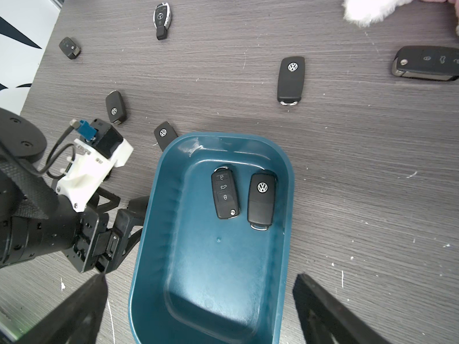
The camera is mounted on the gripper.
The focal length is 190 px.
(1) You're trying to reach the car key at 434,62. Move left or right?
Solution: From what I can see, right.
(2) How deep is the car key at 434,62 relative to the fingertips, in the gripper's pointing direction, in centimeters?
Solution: It's 19.6 cm.
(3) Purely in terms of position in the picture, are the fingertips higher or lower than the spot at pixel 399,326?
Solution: The fingertips are higher in the picture.
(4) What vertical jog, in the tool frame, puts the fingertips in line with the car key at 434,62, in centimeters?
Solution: It's 9.4 cm up.
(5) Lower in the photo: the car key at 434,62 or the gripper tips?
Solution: The gripper tips are lower in the photo.
